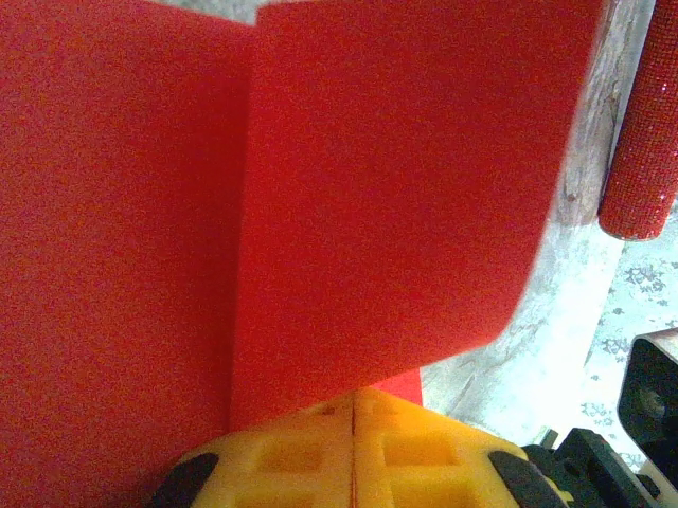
<question>Could you check which is nearer to the camera, the sheet at x=403, y=191 or pixel x=591, y=248?</question>
<answer>the sheet at x=403, y=191</answer>
<question>Is pixel x=620, y=120 set back farther from the camera than pixel x=425, y=447?</question>
<answer>yes</answer>
<question>Relative to pixel x=202, y=360, how far back does pixel x=581, y=355 sit (mm)?</question>
<answer>434 millimetres</answer>
<question>How far off is pixel x=391, y=197 from whoever took this picture (mm)?</question>
<answer>71 millimetres</answer>
<question>If I'm looking through this camera, how far away is pixel x=343, y=175 (mm)?</question>
<answer>64 millimetres</answer>
